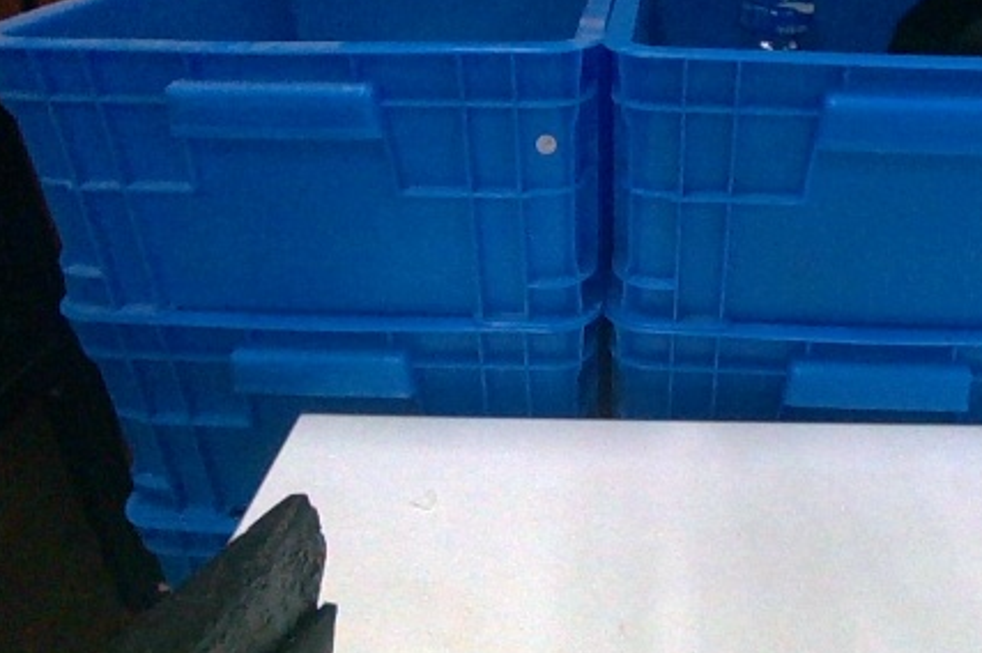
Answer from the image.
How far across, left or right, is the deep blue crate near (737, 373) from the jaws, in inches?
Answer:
Just about 2.1 in right.
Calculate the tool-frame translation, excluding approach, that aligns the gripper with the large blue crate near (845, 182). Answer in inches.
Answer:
It's 4.0 in right and 4.4 in down in the gripper's frame.
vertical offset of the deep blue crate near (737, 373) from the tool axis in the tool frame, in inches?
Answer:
In the gripper's own frame, the vertical correction needed to align with the deep blue crate near (737, 373) is 9.1 in down.
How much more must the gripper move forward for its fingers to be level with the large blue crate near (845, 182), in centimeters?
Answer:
37.1 cm more.
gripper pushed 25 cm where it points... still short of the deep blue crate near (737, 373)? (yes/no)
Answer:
yes
